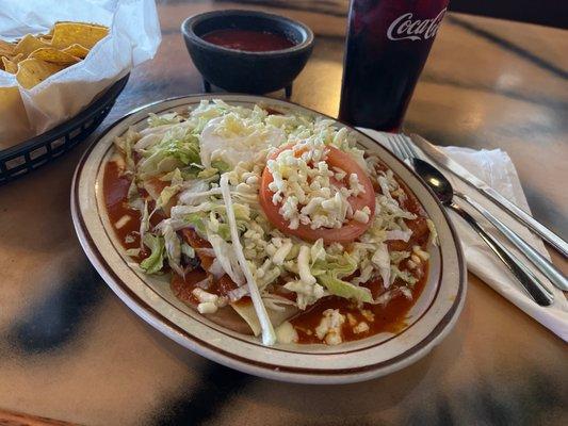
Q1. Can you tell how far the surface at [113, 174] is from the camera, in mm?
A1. About 538 millimeters.

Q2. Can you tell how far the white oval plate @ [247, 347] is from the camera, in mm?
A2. About 437 millimeters.

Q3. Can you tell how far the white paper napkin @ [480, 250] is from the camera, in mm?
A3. About 562 millimeters.

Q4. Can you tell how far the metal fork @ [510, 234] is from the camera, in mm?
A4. About 575 millimeters.

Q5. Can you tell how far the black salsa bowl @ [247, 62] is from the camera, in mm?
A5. About 642 millimeters.

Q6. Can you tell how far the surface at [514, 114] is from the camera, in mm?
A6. About 809 millimeters.

